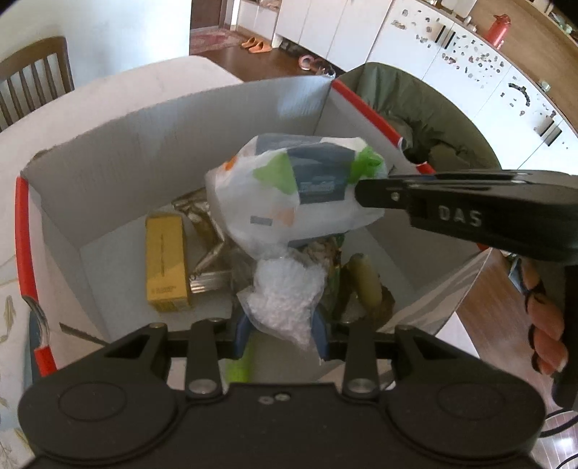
Judging by eye, the open cardboard box at pixel (119, 144) is 16 cm from the camera.
Judging by eye, the point at (66, 175) is 14 cm from the camera.
Judging by eye, the yellow carton at pixel (167, 264) is 19 cm from the camera.
Judging by eye, the point at (370, 345) is 8 cm from the camera.
Judging by eye, the point at (392, 346) is 9 cm from the camera.
Judging by eye, the point at (307, 113) is 25 cm from the camera.
